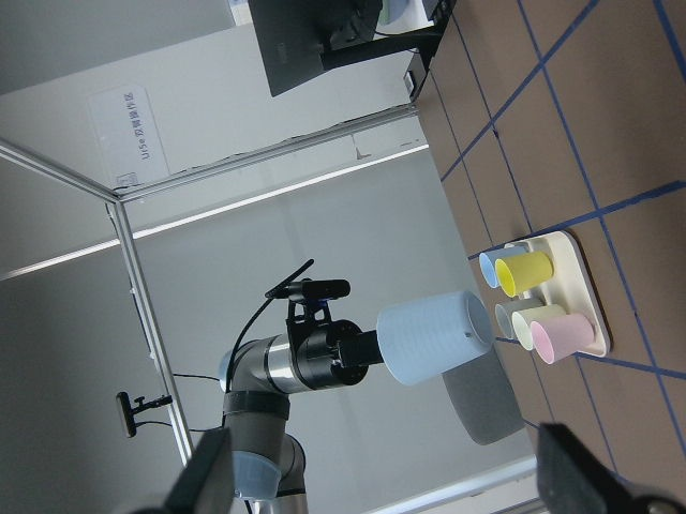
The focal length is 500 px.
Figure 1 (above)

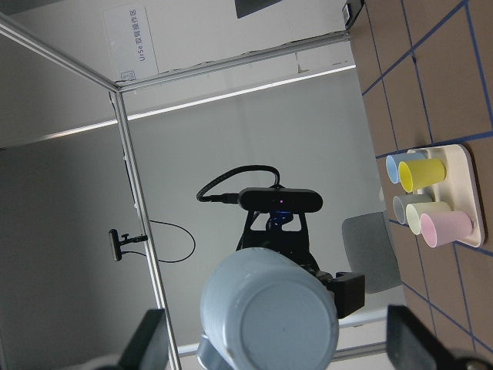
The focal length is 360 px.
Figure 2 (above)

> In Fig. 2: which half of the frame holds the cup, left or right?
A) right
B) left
A
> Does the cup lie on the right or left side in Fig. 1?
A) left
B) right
B
